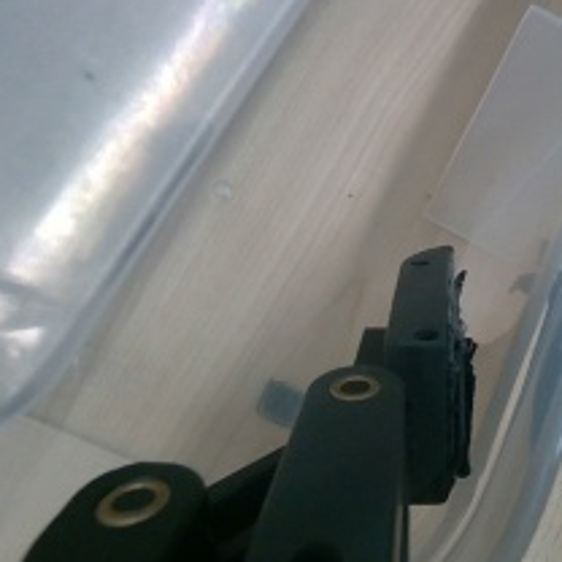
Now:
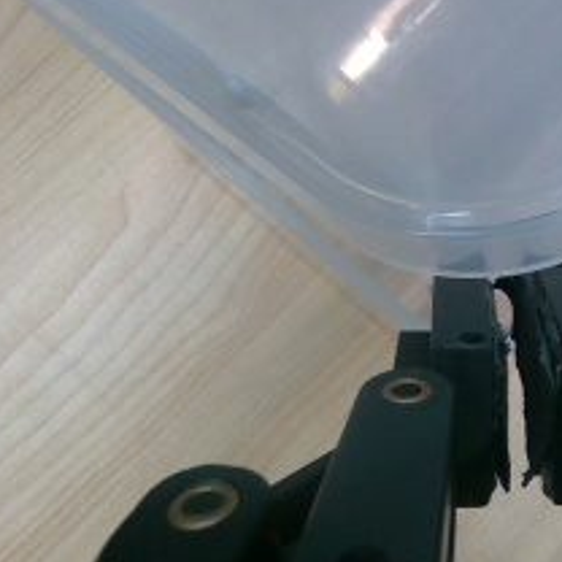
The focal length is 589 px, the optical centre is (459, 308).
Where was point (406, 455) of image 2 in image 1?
on the gripper
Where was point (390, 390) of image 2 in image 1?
on the gripper
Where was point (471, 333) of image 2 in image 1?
on the gripper
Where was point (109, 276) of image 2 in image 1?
out of view
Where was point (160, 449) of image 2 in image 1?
out of view
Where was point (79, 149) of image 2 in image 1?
out of view
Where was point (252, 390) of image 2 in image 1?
out of view
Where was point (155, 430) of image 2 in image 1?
out of view
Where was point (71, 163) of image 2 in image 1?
out of view
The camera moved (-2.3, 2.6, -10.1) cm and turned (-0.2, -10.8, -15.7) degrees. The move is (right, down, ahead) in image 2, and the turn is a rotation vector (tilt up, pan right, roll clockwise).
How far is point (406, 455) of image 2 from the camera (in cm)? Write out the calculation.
In image 1: it moves with the camera, so can't triangulate
Depth: about 6.5 cm
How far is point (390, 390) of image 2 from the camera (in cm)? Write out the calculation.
In image 1: it moves with the camera, so can't triangulate
Depth: about 7.8 cm
